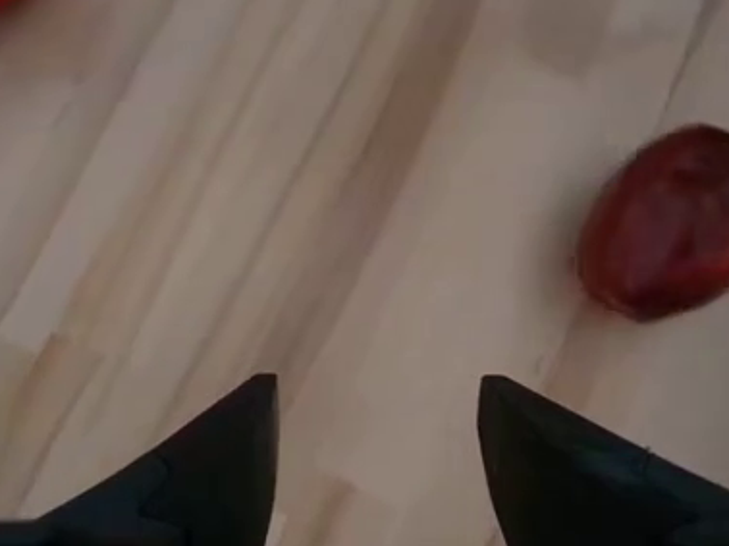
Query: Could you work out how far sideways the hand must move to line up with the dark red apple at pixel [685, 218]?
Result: My estimate is 0.139 m to the right.
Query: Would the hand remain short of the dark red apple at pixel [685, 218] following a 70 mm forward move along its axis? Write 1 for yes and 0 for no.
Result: 1
